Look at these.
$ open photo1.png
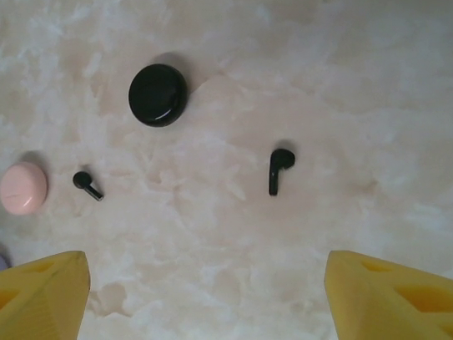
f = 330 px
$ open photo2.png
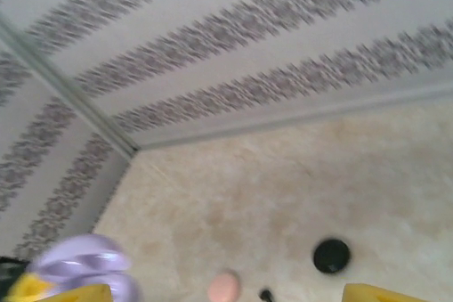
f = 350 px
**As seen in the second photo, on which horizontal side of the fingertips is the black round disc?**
right

